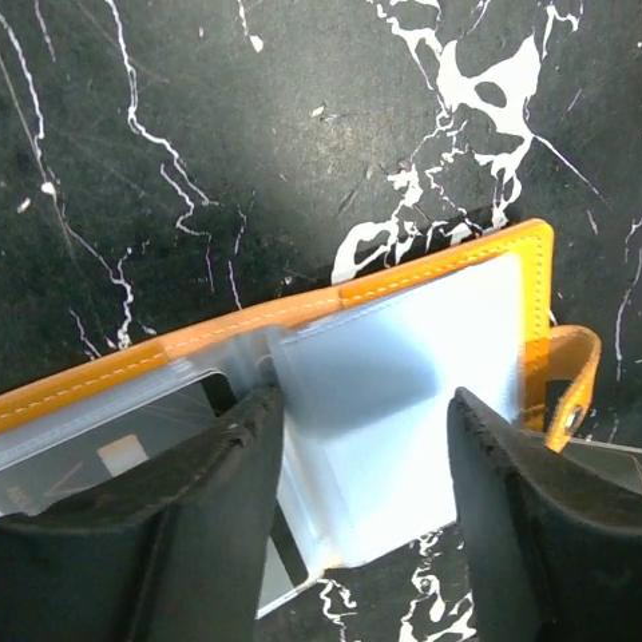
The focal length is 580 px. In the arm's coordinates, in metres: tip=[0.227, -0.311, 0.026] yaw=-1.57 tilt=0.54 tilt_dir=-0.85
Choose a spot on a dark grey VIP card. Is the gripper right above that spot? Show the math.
Dark grey VIP card: at (91, 458)
Where the gripper would land: (355, 387)
Gap right in the picture ≈ -0.065 m
Gap up in the picture ≈ -0.001 m
Picture right, in the arm's axes = (cos(yaw), sin(yaw)) = (cos(-1.57), sin(-1.57)) = (0.001, -1.000)
Picture up, in the arm's axes = (-sin(yaw), cos(yaw)) = (1.000, 0.001)
Move = gap right * picture right + gap up * picture up = -0.065 * (0.001, -1.000) + (-0.001) * (1.000, 0.001) = (-0.001, 0.065) m
New position = tip + move = (0.227, -0.311) + (-0.001, 0.065) = (0.226, -0.246) m
Distance to move = sqrt((-0.001)^2 + 0.065^2) = 0.065 m
Lined up (within 0.02 m)? 0.065 >= 0.02, so no
